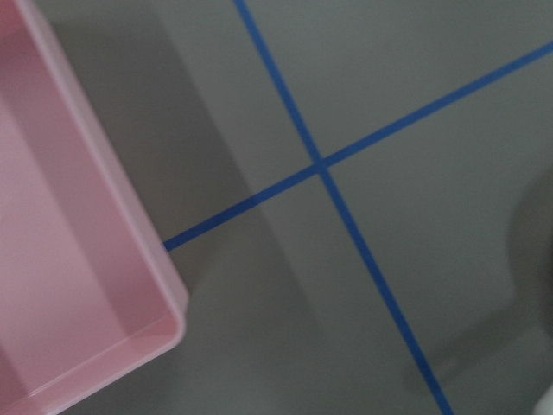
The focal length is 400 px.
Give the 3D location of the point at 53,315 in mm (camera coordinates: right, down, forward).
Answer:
(-196, 92, 351)

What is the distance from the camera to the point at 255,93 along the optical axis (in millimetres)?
376

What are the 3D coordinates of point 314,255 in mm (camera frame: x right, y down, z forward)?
(35, 43, 378)

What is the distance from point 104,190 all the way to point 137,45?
13.6cm

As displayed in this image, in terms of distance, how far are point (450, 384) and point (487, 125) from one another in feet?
0.843

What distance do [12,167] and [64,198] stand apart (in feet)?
0.169

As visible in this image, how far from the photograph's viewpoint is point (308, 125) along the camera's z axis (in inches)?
15.00

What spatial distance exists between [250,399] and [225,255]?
13.4 cm

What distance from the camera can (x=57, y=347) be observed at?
1.152ft

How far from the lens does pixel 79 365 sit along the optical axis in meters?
0.351

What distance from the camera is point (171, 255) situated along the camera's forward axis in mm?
364

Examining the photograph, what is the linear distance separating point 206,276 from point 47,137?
186mm

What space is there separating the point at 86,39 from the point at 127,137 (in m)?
0.095

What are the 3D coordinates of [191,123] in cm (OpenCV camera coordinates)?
(-7.9, -8.0, 36.9)

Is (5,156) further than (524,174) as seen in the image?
No

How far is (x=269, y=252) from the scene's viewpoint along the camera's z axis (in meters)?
0.373

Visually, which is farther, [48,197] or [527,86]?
[527,86]

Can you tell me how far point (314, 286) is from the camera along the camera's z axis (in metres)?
0.377

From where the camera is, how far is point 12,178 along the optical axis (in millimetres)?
348

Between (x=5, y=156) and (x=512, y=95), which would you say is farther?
(x=512, y=95)

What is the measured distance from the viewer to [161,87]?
367 mm
